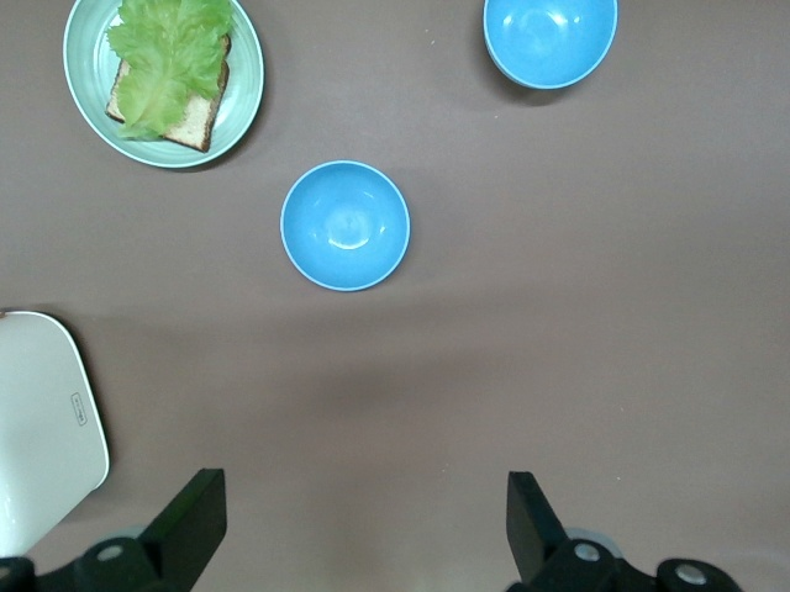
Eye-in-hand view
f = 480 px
[request] For a 8 centimetres opening, is the blue bowl @ (343, 221) narrow enough?
A) Yes
B) No
[reply] B
[request] Distance of the plate @ (91, 62) from the lens?
A) 24 centimetres
B) 50 centimetres
C) 12 centimetres
D) 6 centimetres
[reply] B
